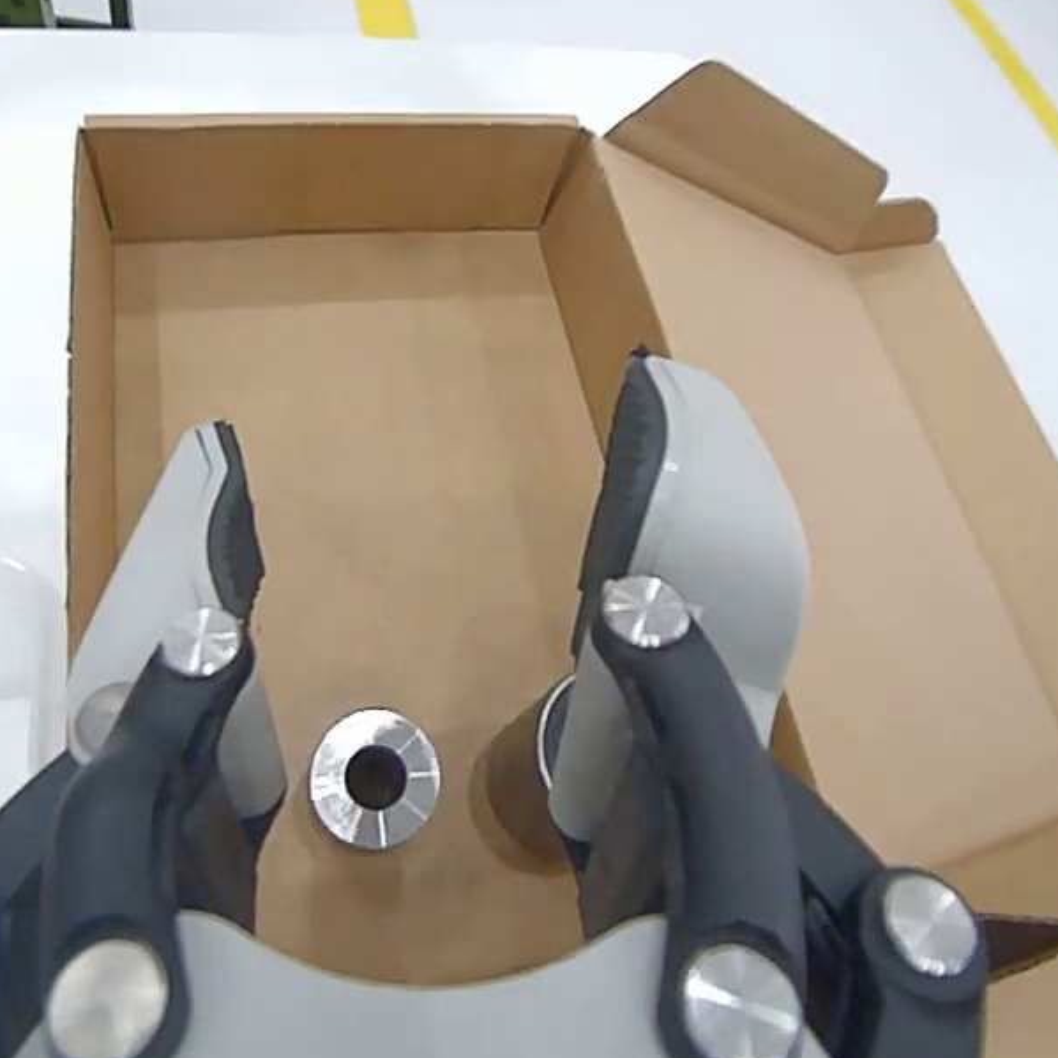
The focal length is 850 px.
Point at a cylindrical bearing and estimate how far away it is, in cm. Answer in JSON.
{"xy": [377, 781], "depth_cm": 25.3}
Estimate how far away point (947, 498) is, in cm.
41.6
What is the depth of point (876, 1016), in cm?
6.2
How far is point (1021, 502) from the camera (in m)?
0.419
